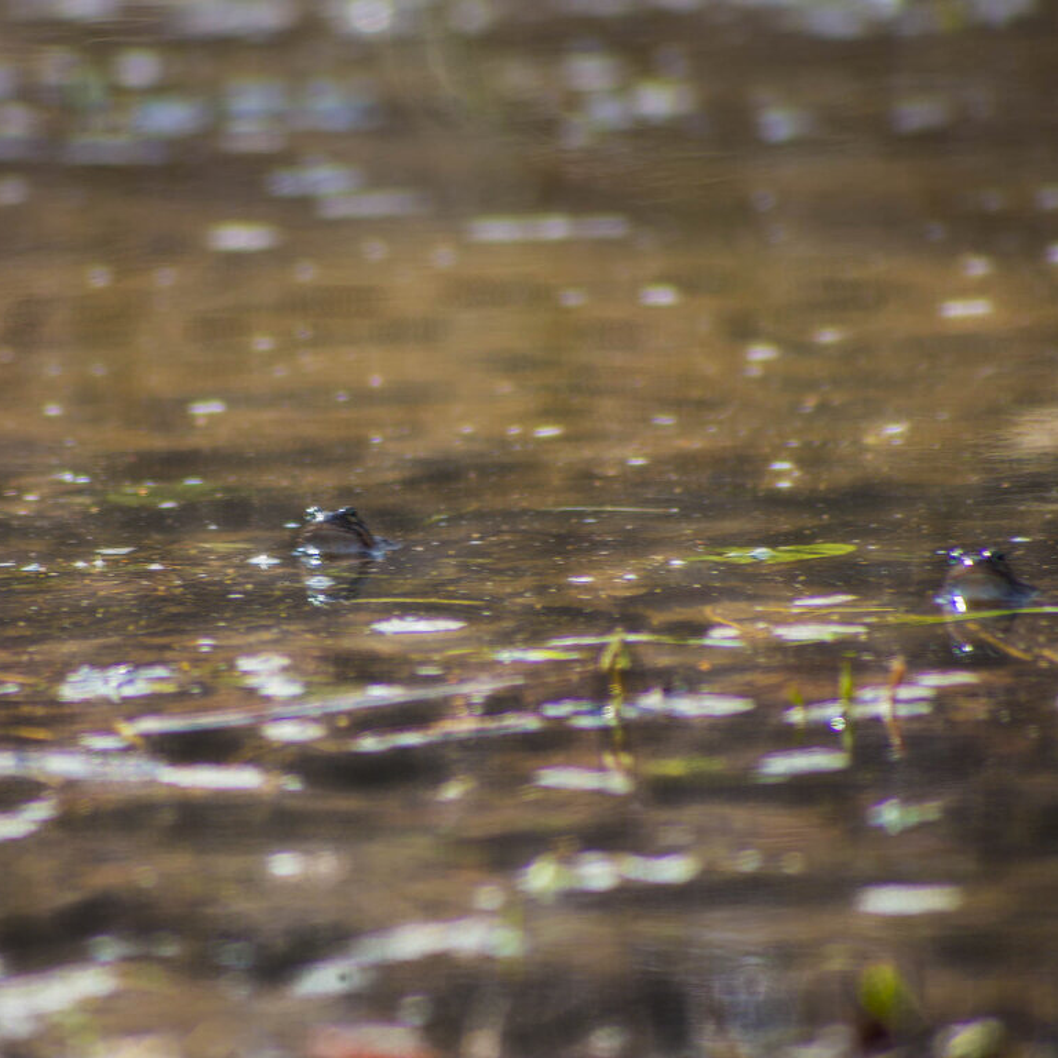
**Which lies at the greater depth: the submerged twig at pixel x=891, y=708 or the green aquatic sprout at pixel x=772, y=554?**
green aquatic sprout

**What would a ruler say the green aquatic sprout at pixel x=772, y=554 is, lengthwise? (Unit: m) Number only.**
0.053

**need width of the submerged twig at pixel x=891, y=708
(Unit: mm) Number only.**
3

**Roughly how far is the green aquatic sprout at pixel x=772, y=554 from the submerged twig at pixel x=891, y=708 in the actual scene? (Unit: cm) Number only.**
11.6

